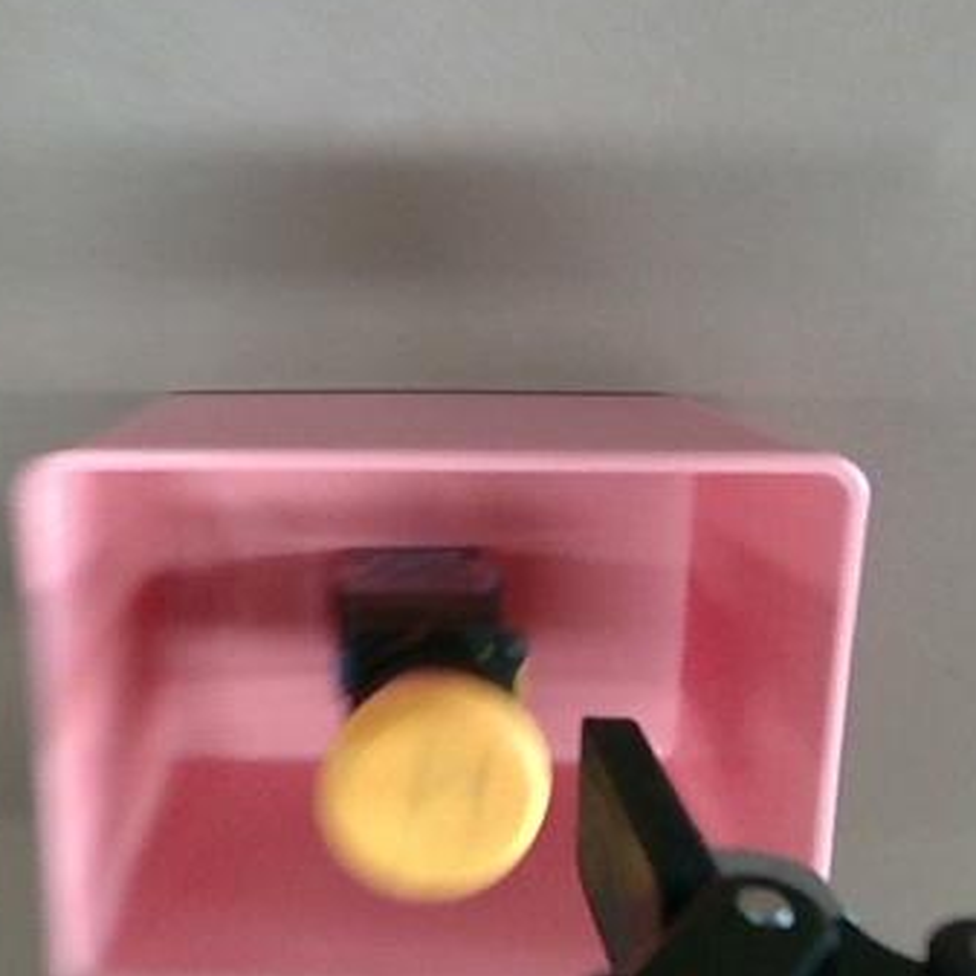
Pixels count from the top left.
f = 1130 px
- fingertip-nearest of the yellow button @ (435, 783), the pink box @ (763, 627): The yellow button
